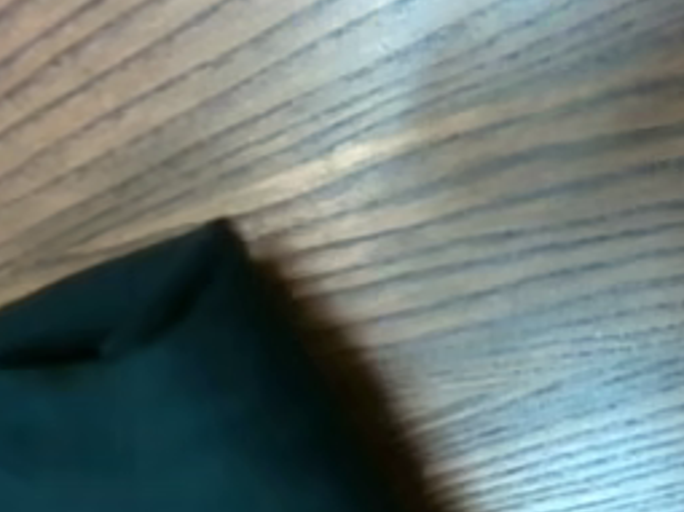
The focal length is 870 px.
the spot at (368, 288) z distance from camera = 22.5 centimeters
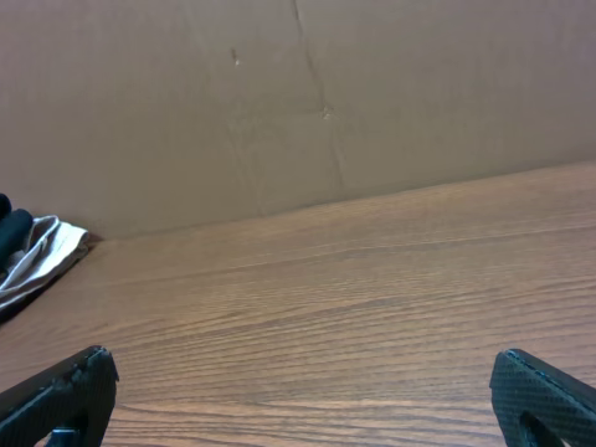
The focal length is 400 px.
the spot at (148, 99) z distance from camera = 61.9 centimeters
